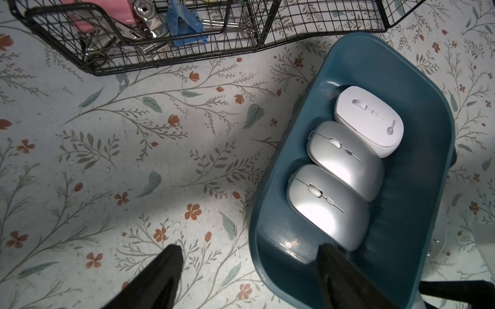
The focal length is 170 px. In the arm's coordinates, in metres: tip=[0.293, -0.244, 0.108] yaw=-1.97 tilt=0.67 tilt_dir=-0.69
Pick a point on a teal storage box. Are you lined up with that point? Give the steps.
Teal storage box: at (363, 63)
Where the gripper would land, going straight down: (227, 219)
Error right in the image ~ 0.153 m
Error up in the image ~ 0.167 m
Image right, in the arm's axes = (cos(yaw), sin(yaw)) = (cos(-1.97), sin(-1.97)) = (-0.389, -0.921)
Image up, in the arm's axes = (-sin(yaw), cos(yaw)) = (0.921, -0.389)
Move = error right * image right + error up * image up = 0.153 * (-0.389, -0.921) + 0.167 * (0.921, -0.389) = (0.094, -0.206) m
New position = tip + move = (0.293, -0.244) + (0.094, -0.206) = (0.387, -0.450) m
Length of the move = sqrt(0.094**2 + (-0.206)**2) = 0.226 m
Lined up (within 0.02 m)? 0.226 >= 0.02, so no
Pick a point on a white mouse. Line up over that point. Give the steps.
White mouse: at (363, 113)
Where the gripper would land, going straight down: (227, 219)
Error right in the image ~ 0.159 m
Error up in the image ~ 0.114 m
Image right, in the arm's axes = (cos(yaw), sin(yaw)) = (cos(-1.97), sin(-1.97)) = (-0.389, -0.921)
Image up, in the arm's axes = (-sin(yaw), cos(yaw)) = (0.921, -0.389)
Move = error right * image right + error up * image up = 0.159 * (-0.389, -0.921) + 0.114 * (0.921, -0.389) = (0.043, -0.191) m
New position = tip + move = (0.293, -0.244) + (0.043, -0.191) = (0.336, -0.435) m
Length of the move = sqrt(0.043**2 + (-0.191)**2) = 0.196 m
Lined up before moving (within 0.02 m)? 0.196 >= 0.02, so no
